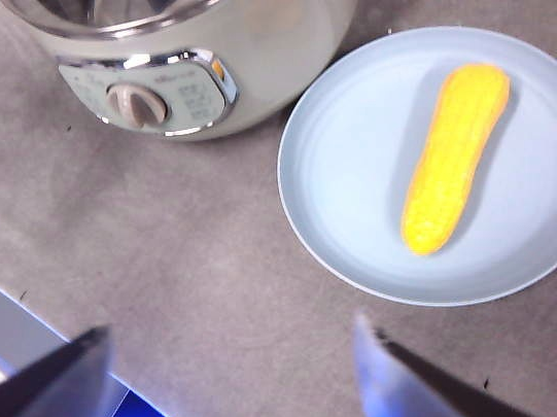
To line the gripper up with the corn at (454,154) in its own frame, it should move 13.5 cm to the right and 2.1 cm up.
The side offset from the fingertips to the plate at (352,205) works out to 8.4 cm to the right.
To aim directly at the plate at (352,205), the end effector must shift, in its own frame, down.
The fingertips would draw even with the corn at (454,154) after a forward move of 17.2 cm.
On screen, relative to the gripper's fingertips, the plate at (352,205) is higher.
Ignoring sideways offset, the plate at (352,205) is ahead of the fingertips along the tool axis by 20.4 cm.
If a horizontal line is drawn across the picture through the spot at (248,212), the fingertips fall below it.
